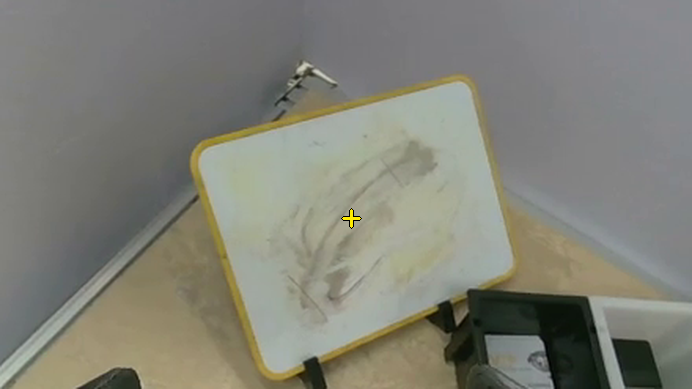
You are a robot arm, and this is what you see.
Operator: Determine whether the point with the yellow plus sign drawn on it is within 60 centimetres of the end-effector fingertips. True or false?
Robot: True.
